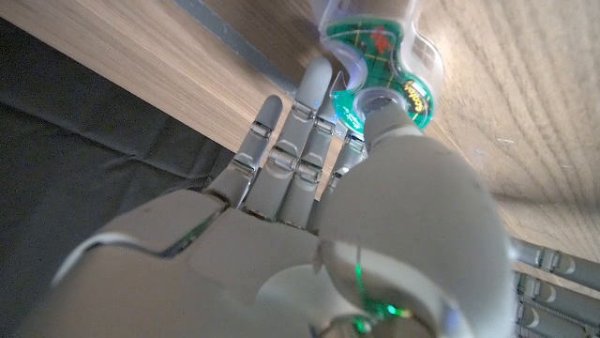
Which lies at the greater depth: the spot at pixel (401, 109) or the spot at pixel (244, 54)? spot at pixel (244, 54)
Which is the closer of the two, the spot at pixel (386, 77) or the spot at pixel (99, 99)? spot at pixel (386, 77)
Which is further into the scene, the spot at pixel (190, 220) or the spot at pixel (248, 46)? spot at pixel (248, 46)
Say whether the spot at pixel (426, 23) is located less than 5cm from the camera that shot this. no
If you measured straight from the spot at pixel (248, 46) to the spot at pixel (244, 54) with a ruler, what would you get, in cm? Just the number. 1.1
